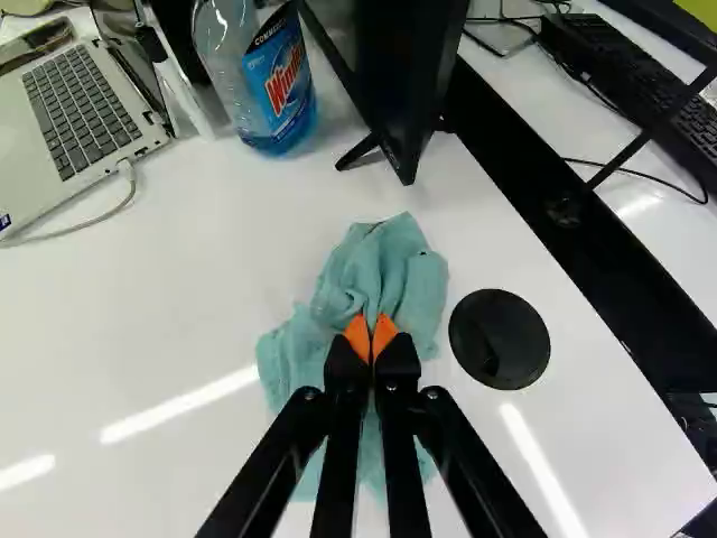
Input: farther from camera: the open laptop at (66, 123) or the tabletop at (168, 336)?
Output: Of the open laptop at (66, 123) and the tabletop at (168, 336), the more remote from the camera is the open laptop.
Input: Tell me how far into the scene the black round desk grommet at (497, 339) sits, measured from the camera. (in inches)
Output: The black round desk grommet at (497, 339) lies at roughly 9.5 inches from the camera.
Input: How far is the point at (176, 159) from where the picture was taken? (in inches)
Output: From the lens, the point at (176, 159) is about 12.7 inches away.
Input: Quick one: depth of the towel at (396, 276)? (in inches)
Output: Along the camera's viewing axis, the towel at (396, 276) is 8.3 inches out.
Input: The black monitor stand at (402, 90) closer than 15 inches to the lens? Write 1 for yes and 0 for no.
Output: 1
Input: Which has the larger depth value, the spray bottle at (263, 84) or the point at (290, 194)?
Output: Of the spray bottle at (263, 84) and the point at (290, 194), the camera is farther from the point at (290, 194).
